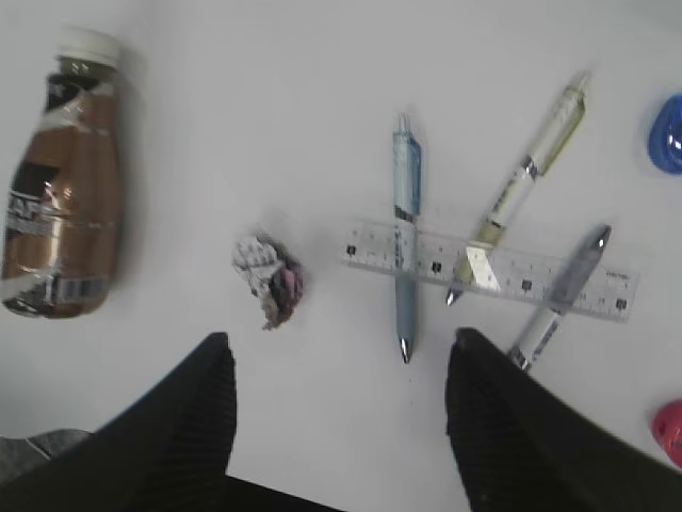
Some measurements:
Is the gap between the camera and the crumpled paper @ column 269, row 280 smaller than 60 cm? Yes
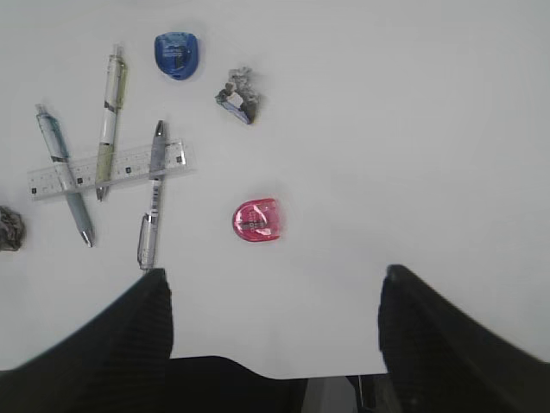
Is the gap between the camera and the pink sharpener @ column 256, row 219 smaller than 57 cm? Yes
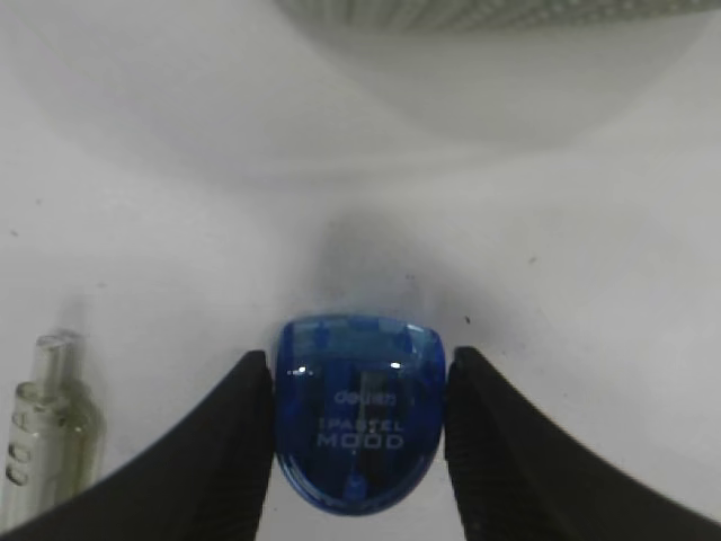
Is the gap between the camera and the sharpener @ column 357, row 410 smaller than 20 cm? Yes
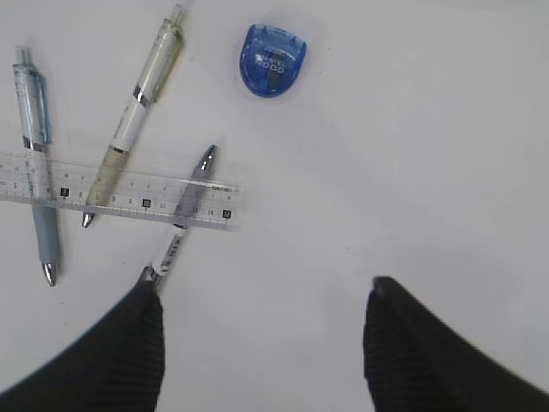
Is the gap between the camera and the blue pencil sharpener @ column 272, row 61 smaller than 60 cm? Yes
